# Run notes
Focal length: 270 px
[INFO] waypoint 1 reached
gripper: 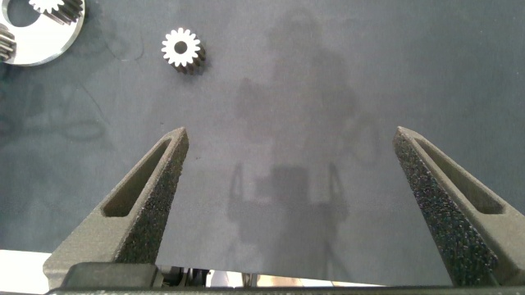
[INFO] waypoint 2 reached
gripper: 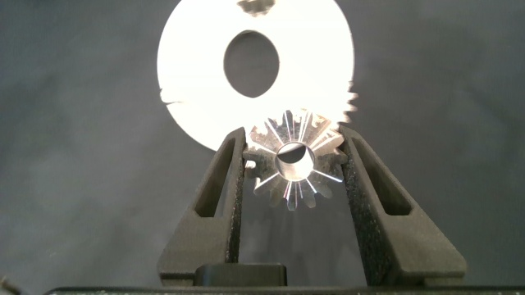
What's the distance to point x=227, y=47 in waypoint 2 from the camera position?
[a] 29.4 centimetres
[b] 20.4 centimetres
b
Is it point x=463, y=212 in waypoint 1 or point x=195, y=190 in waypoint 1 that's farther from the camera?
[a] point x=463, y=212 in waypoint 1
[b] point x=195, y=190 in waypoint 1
b
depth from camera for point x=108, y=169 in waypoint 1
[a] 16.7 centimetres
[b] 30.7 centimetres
b
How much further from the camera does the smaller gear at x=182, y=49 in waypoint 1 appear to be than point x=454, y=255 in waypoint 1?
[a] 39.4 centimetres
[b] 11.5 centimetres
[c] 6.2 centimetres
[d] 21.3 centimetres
d
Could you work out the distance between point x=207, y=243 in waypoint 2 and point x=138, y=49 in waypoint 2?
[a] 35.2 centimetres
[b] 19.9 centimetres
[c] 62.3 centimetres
b
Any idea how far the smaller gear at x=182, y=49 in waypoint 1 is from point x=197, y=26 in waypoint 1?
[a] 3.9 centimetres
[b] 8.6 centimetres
a
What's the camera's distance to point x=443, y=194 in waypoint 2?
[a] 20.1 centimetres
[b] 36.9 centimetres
a
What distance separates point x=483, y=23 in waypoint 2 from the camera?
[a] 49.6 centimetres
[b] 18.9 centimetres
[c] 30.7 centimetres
b
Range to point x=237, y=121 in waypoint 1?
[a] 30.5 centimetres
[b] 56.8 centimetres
a
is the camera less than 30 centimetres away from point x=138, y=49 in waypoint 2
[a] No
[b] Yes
b
